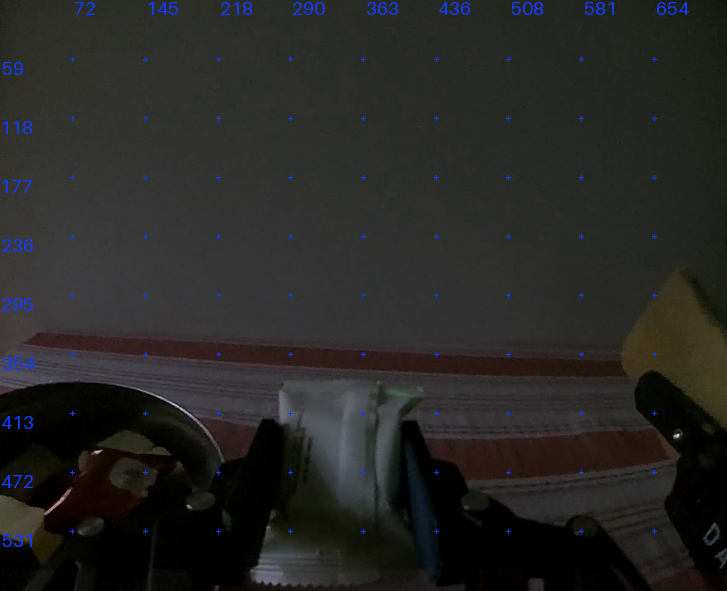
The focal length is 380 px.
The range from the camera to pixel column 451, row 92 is 14.8 inches.
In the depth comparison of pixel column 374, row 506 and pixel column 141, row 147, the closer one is pixel column 374, row 506.
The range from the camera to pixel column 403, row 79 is 14.6 inches.
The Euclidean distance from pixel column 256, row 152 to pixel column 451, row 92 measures 9.1 inches.
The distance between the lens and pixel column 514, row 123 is 15.3 inches.
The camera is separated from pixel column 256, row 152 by 15.7 inches.
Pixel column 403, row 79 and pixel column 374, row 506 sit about 16.2 inches from each other.
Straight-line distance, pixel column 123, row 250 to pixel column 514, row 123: 20.3 inches.
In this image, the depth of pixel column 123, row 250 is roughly 16.9 inches.
